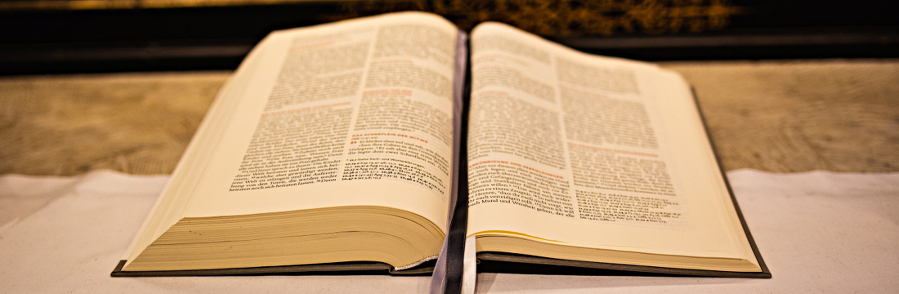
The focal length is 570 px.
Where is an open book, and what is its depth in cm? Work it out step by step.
Location: (395, 161)
Opposite edges: (185, 161), (715, 161)
Size in the image = 715 - 185 = 530 px
Physical size ≈ 32.6 cm
Depth = focal length · physical size / size in the image = 570 · 32.6 / 530 = 35.1 cm
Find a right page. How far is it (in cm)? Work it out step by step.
Location: (592, 158)
Opposite edges: (473, 90), (756, 263)
Size in the image = √((756 - 473)² + (263 - 90)²) = 332 px
Physical size ≈ 21.5 cm
Depth = focal length · physical size / size in the image = 570 · 21.5 / 332 = 36.9 cm
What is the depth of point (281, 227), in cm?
31.1
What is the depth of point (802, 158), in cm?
41.9
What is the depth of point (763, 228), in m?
0.35
